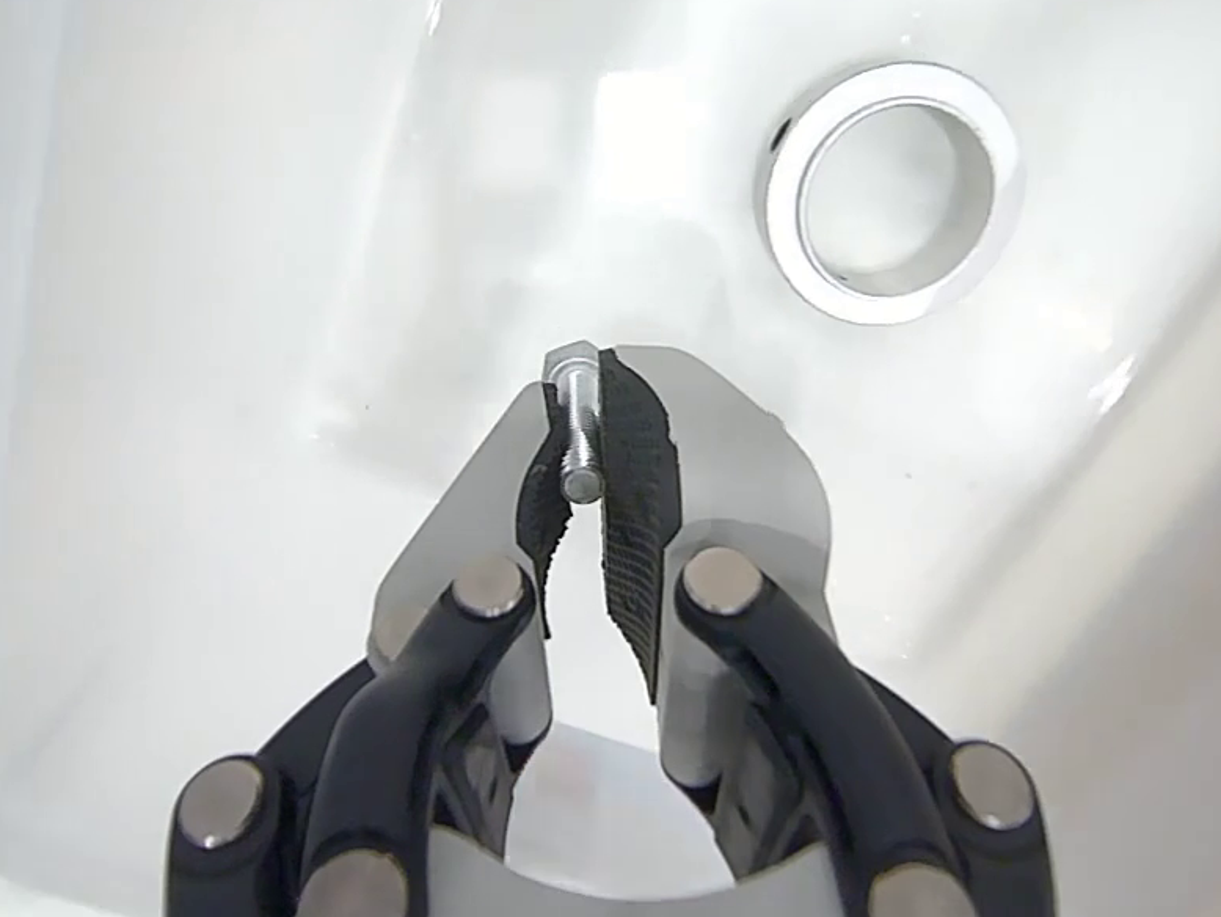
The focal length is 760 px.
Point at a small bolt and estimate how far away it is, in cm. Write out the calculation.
Pixel: (570, 368)
Endpoints: (571, 344), (576, 504)
Size in the image = sqrt((576 - 571)^2 + (504 - 344)^2) = 160 px
Actual size: about 2.8 cm
Distance = focal length * actual size / size in the image = 760 * 2.8 / 160 = 13.3 cm
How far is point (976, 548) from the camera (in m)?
0.192
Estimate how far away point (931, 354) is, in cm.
16.9
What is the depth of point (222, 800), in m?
0.070
